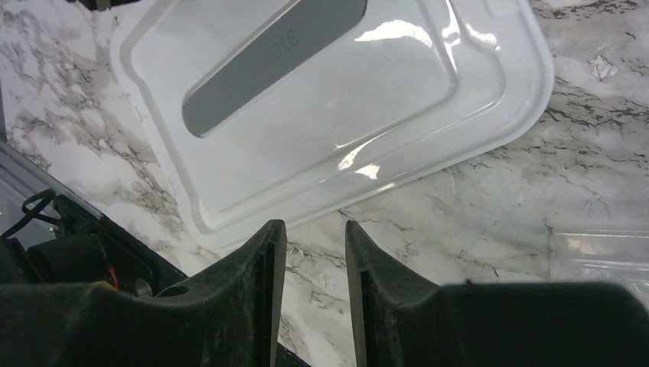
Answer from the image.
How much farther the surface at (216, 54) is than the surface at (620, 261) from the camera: 3.5 in.
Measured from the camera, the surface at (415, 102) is 7.6 in away.
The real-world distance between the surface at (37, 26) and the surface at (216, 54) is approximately 10.7 in.
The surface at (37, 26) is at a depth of 14.3 in.
